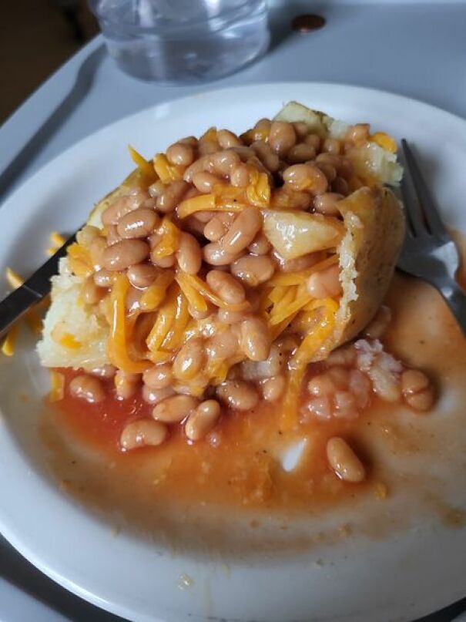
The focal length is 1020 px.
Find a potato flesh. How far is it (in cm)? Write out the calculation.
Pixel: (301, 233)
Endpoints: (263, 231), (343, 234)
Apparent size = √((343 - 263)² + (234 - 231)²) = 80 px
Physical size ≈ 2.4 cm
Distance from the camera = focal length · physical size / apparent size = 1020 · 2.4 / 80 = 30.6 cm
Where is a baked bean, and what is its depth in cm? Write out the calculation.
Pixel: (344, 461)
Endpoints: (330, 438), (359, 481)
Apparent size = √((359 - 330)² + (481 - 438)²) = 52 px
Physical size ≈ 1.5 cm
Distance from the camera = focal length · physical size / apparent size = 1020 · 1.5 / 52 = 29.4 cm
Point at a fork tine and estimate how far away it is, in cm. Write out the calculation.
Pixel: (424, 194)
Endpoints: (402, 139), (440, 237)
Apparent size = √((440 - 402)² + (237 - 139)²) = 105 px
Physical size ≈ 3.7 cm
Distance from the camera = focal length · physical size / apparent size = 1020 · 3.7 / 105 = 35.9 cm
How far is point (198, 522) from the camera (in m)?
0.29
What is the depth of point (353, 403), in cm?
31.8
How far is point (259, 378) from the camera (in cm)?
33.1
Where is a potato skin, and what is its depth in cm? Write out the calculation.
Pixel: (370, 252)
Endpoints: (355, 335), (380, 186)
Apparent size = √((380 - 355)² + (335 - 186)²) = 151 px
Physical size ≈ 4.8 cm
Distance from the camera = focal length · physical size / apparent size = 1020 · 4.8 / 151 = 32.4 cm
